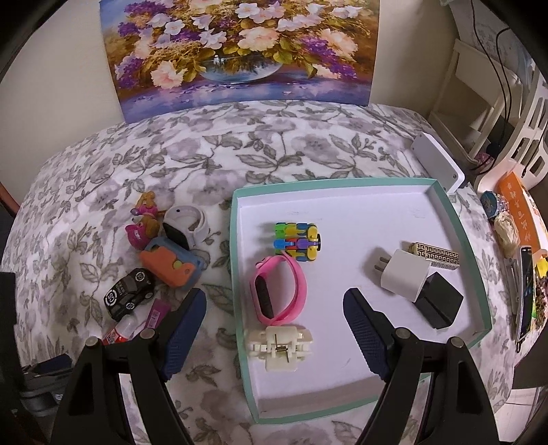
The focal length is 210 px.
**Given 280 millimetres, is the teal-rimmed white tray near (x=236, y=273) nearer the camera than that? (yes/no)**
yes

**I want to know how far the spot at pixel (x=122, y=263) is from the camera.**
214 millimetres

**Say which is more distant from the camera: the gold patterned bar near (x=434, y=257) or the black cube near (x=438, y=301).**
the gold patterned bar

